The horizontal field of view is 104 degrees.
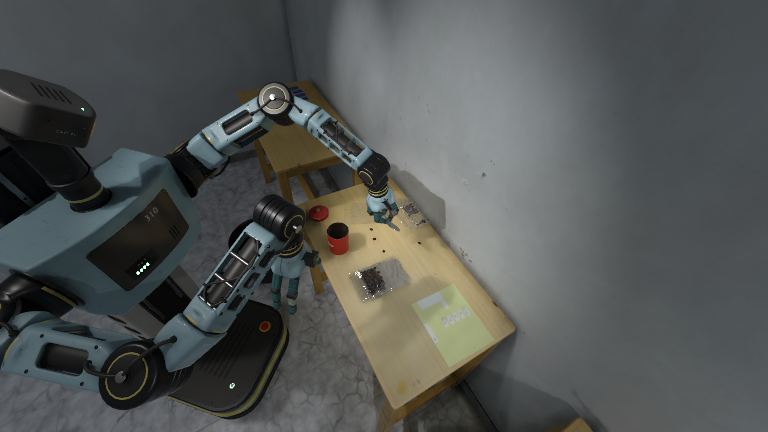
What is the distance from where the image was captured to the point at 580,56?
20.84 inches

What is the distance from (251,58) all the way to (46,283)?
1.897 m

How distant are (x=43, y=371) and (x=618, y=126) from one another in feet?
3.227

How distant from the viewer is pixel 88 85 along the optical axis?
1680 millimetres

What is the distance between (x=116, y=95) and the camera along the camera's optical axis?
1771 millimetres

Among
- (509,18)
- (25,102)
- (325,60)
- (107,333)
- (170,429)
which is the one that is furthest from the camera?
(325,60)

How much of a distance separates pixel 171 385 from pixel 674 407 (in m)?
0.912

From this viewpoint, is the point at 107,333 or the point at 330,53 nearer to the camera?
the point at 107,333

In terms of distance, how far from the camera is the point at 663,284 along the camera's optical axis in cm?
53.5

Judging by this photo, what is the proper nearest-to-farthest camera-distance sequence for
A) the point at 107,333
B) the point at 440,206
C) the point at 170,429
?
1. the point at 107,333
2. the point at 440,206
3. the point at 170,429

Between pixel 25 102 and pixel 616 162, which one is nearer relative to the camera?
pixel 25 102

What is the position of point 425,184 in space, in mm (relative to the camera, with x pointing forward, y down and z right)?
(1129, -118, 156)

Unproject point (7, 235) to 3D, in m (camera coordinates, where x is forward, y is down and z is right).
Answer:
(0.536, 0.035, -0.671)

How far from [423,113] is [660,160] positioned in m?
0.648

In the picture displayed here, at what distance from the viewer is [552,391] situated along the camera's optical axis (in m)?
0.890

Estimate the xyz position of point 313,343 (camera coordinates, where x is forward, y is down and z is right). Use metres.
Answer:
(1.534, 0.650, -0.359)

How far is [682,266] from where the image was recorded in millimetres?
500

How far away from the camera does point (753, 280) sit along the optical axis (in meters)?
0.431

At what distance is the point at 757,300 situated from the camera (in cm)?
43.4

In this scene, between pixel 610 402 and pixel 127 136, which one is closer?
pixel 610 402

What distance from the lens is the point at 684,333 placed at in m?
0.531

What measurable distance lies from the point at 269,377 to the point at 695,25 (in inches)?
64.18

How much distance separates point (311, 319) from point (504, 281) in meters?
1.090
